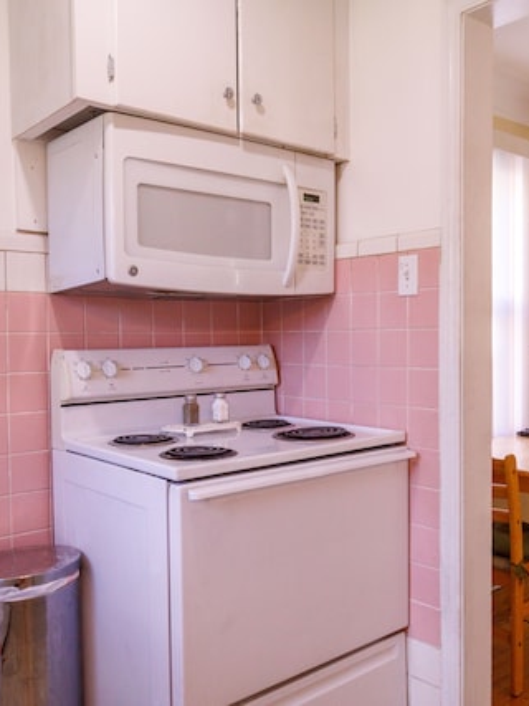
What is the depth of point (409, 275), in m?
1.81
